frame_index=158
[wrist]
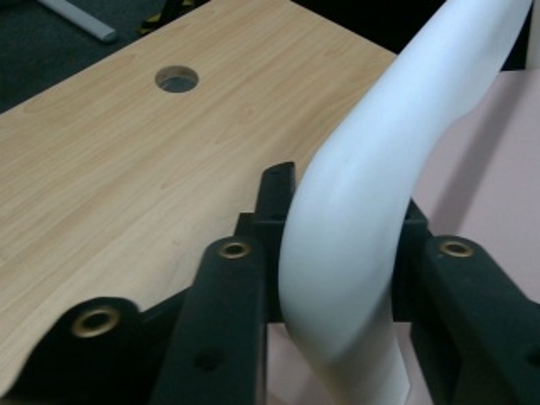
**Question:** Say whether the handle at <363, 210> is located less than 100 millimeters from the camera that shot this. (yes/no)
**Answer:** Yes.

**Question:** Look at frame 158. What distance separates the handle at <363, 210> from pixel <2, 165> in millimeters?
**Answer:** 385

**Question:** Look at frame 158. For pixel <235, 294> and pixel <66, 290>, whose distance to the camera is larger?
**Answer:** pixel <66, 290>

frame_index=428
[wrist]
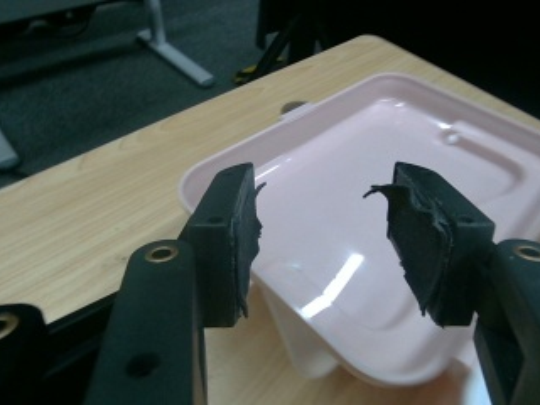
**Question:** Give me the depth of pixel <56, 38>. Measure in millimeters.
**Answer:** 1717

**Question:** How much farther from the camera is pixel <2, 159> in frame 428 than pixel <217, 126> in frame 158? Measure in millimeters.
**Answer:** 776

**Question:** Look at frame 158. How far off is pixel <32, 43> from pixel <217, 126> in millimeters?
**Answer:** 1383

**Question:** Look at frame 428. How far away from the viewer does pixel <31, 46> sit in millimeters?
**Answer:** 1662

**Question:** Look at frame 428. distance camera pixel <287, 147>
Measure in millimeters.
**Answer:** 256

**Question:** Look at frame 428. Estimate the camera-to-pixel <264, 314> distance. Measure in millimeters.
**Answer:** 268

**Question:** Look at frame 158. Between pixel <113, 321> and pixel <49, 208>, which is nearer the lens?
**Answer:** pixel <113, 321>

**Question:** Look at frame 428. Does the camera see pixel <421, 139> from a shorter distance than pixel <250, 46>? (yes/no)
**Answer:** Yes.

